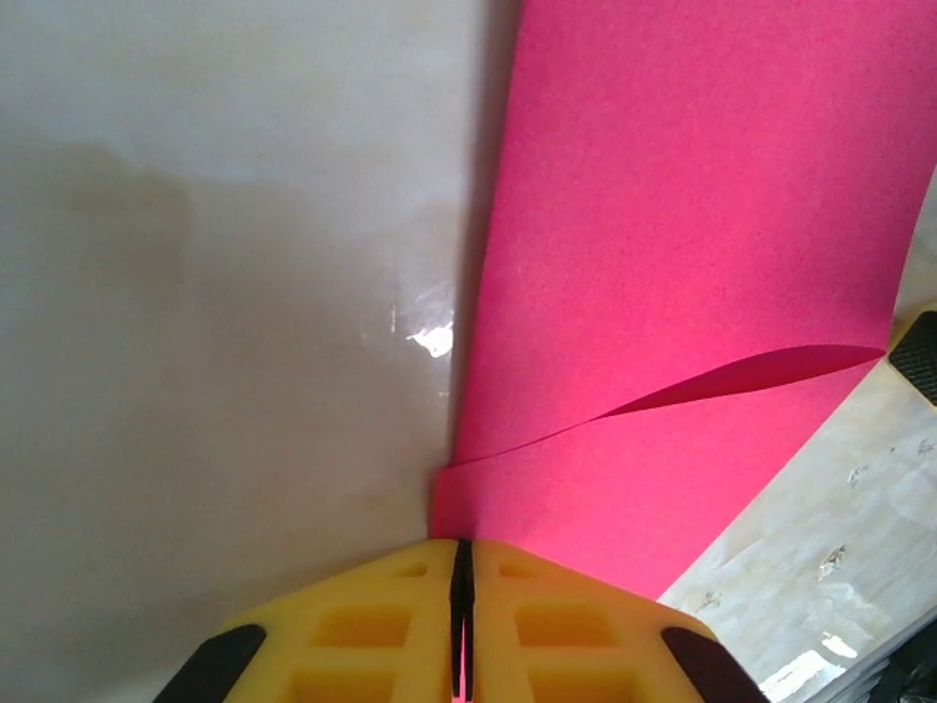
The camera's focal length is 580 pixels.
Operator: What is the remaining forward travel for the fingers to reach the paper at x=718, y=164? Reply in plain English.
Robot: The paper at x=718, y=164 lies ahead of the gripper tips, along the gripper axis, by 1.6 cm.
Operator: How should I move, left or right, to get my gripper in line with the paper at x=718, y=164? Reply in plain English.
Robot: To grasp the paper at x=718, y=164, the jaws have to slide right.
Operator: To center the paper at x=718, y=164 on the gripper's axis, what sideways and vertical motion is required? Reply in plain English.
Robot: The sideways and vertical offset from the gripper's axis to the paper at x=718, y=164 is 3.6 cm right and 6.1 cm up.
